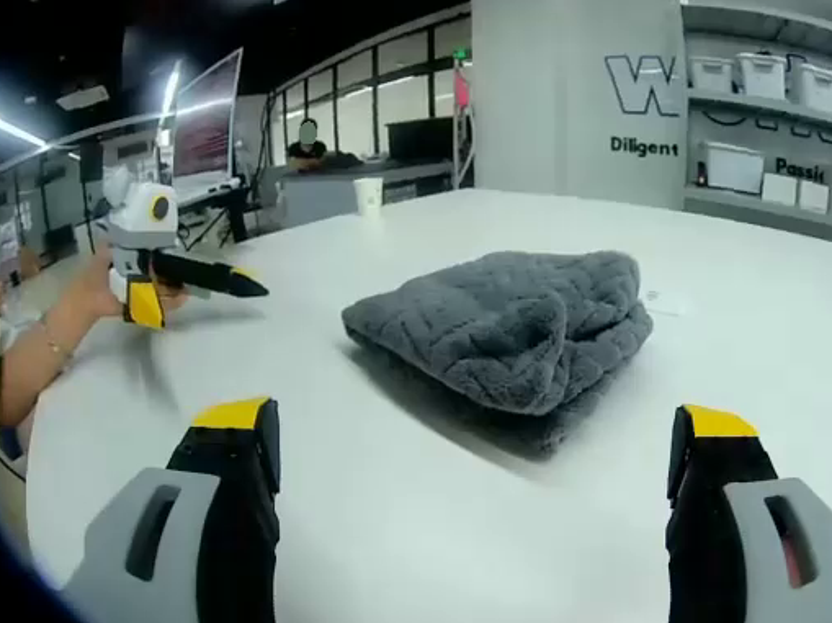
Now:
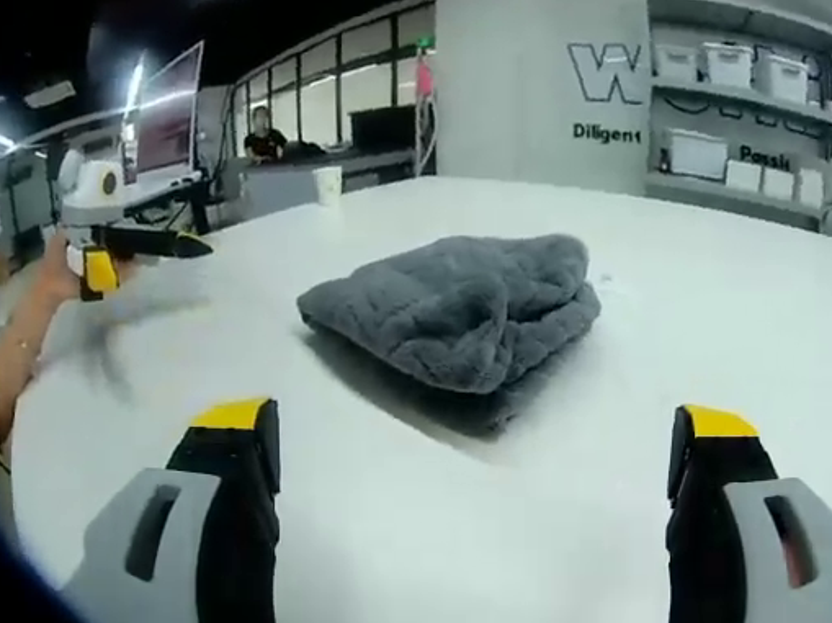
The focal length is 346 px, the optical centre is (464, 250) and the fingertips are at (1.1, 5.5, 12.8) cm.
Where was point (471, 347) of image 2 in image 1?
[531, 368]
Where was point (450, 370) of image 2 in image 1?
[508, 391]
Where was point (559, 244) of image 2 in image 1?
[613, 262]
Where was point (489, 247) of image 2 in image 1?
[540, 263]
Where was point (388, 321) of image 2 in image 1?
[443, 339]
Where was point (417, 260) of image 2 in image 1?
[469, 276]
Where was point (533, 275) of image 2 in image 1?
[588, 294]
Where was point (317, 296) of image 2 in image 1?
[365, 311]
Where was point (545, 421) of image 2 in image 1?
[598, 441]
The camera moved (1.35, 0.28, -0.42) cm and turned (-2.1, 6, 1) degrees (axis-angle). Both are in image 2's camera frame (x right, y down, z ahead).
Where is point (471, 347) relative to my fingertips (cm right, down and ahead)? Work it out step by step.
In image 1: (531, 368)
Lens distortion: too large to triangulate
Depth ≈ 17.2 cm
Right of the camera ≈ 0.3 cm
Down from the camera ≈ 5.0 cm
Offset = (right, down, depth) − fingertips = (0.3, 5.0, 17.2) − (1.1, 5.5, 12.8) = (-0.8, -0.5, 4.4) cm
Between the fingers? no
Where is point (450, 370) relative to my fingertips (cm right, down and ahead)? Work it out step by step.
In image 1: (508, 391)
Lens distortion: too large to triangulate
Depth ≈ 17.1 cm
Right of the camera ≈ -0.7 cm
Down from the camera ≈ 6.2 cm
Offset = (right, down, depth) − fingertips = (-0.7, 6.2, 17.1) − (1.1, 5.5, 12.8) = (-1.8, 0.7, 4.3) cm
Between the fingers? no
